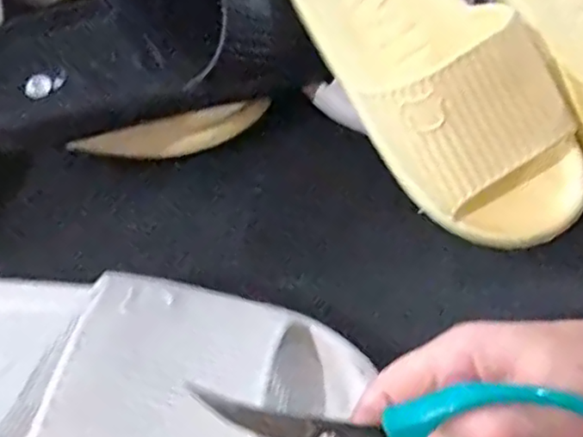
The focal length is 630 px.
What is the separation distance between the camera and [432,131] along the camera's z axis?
0.345 metres

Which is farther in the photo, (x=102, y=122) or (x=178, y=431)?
(x=102, y=122)

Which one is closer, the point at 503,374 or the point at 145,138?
the point at 503,374

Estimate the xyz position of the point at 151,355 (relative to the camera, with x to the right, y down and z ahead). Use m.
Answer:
(-0.058, 0.058, 0.279)

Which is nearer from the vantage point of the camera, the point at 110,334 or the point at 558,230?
the point at 110,334

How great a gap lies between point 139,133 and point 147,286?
137 millimetres

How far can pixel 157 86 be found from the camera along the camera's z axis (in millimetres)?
414

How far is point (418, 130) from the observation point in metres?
0.351

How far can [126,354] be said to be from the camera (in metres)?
0.275

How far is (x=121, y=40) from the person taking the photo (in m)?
0.416

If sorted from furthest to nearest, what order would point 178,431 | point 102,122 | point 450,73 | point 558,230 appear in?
point 102,122, point 558,230, point 450,73, point 178,431

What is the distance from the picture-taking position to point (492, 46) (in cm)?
32.6

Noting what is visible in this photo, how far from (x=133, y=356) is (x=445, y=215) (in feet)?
0.633

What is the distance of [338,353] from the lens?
317 millimetres

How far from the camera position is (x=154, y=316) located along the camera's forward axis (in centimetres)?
29.8

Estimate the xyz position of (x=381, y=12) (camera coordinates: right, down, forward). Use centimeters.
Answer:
(5.6, -12.8, 38.5)

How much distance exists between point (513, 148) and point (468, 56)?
5.9cm

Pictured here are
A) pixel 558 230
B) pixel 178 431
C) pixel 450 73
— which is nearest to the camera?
pixel 178 431

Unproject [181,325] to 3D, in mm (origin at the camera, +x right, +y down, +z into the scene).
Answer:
(-48, 48, 296)

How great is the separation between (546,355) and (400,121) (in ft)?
0.551

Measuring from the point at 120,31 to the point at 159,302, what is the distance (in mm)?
198

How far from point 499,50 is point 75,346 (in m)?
0.251

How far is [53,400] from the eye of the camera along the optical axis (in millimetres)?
259
